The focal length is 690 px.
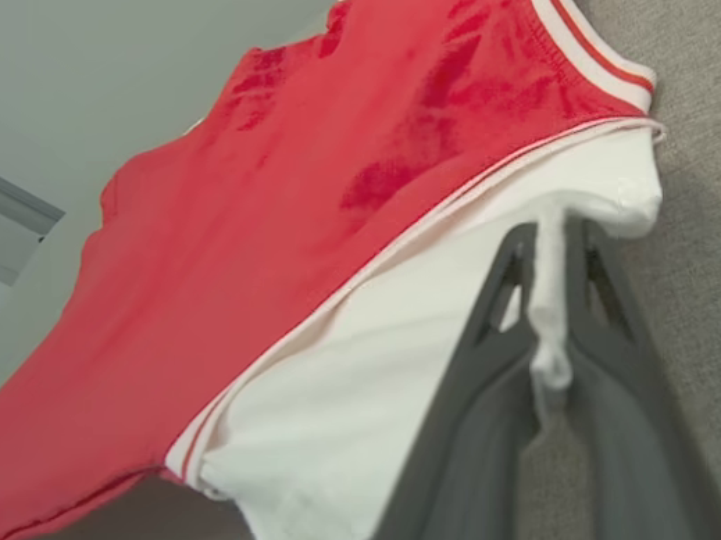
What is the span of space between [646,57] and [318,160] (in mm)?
160

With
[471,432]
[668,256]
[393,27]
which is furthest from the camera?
[393,27]

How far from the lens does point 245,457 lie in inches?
6.89

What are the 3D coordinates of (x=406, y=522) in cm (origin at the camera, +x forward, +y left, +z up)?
(6.4, -0.4, -2.2)

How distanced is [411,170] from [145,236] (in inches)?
9.63

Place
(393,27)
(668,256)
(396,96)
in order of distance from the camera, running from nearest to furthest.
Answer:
(668,256) < (396,96) < (393,27)

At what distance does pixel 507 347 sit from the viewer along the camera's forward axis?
0.255 ft

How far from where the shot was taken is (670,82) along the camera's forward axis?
21.2 centimetres

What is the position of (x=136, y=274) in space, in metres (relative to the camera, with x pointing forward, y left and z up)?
(0.430, 0.124, -0.001)

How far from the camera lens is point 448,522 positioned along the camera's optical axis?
0.208 feet

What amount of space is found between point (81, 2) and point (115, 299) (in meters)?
0.622

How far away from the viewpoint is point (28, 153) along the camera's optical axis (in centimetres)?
113.9

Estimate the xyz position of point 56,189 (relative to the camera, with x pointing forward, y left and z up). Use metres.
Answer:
(1.195, 0.468, 0.131)

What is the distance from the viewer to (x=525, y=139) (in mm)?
223

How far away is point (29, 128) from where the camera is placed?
1095 mm

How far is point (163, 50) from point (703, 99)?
34.20 inches

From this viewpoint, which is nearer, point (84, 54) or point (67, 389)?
point (67, 389)

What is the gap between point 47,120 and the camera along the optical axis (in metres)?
1.077

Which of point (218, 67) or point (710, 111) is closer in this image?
point (710, 111)

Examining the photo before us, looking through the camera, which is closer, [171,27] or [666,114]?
[666,114]

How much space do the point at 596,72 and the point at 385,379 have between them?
0.448 ft

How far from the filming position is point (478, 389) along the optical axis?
0.074 meters

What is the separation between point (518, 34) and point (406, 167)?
71 mm
